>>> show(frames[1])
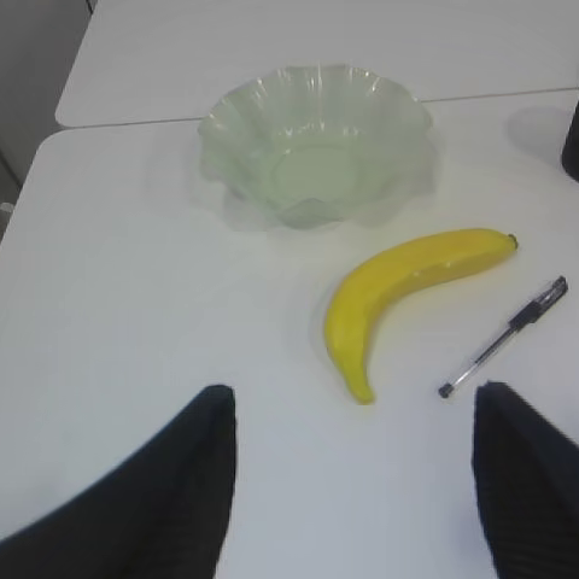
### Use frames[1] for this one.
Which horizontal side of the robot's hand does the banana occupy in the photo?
Right.

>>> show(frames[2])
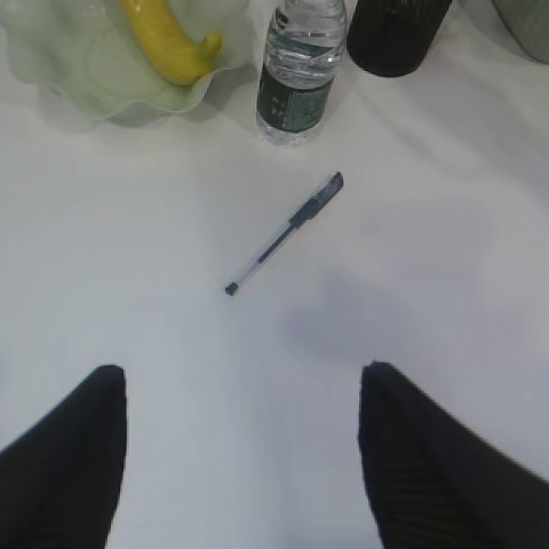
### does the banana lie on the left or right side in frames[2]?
Left.

